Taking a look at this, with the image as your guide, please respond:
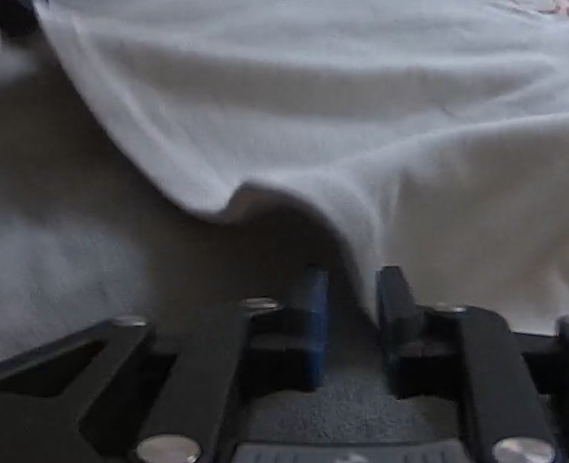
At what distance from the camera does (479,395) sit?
6.9 centimetres

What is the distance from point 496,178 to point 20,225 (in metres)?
0.16

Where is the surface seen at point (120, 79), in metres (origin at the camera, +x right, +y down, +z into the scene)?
(-0.061, -0.054, 0.212)

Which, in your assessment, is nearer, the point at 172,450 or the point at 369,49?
the point at 172,450

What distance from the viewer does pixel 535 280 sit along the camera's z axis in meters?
0.17

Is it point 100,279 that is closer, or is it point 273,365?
point 273,365

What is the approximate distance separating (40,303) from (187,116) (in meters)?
0.08

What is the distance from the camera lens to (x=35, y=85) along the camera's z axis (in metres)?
0.25

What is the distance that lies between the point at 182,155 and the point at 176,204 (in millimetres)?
18

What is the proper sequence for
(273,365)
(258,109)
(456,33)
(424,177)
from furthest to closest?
(456,33) > (258,109) > (424,177) > (273,365)

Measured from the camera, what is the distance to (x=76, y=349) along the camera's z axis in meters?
0.09

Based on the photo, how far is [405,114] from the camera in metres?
0.21

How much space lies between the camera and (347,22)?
0.28 meters

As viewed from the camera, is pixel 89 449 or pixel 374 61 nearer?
pixel 89 449

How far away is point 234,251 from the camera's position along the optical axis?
0.596ft

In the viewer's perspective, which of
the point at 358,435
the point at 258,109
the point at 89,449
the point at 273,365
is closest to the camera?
the point at 89,449

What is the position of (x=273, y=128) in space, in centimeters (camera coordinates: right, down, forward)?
(-0.4, -3.6, 20.9)

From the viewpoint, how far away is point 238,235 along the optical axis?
0.601 ft

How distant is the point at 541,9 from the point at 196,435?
12.81 inches

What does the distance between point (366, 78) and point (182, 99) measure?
69mm

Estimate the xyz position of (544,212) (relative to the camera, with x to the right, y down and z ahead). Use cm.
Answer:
(7.8, -0.4, 17.1)

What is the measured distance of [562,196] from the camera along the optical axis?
17.2 cm

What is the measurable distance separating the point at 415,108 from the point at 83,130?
127 millimetres
